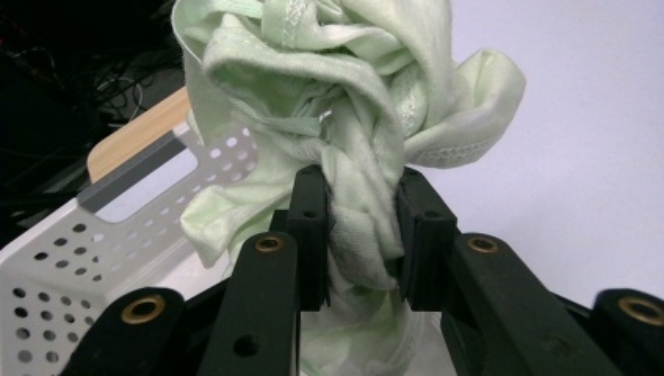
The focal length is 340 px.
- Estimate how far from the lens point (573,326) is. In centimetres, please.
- 5.2 centimetres.
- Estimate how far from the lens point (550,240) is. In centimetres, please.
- 22.0 centimetres.
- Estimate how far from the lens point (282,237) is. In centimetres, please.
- 7.6 centimetres.
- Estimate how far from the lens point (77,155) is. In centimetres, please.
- 131.1 centimetres.
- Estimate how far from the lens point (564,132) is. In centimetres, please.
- 25.2 centimetres.
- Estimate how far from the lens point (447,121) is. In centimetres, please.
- 10.0 centimetres.
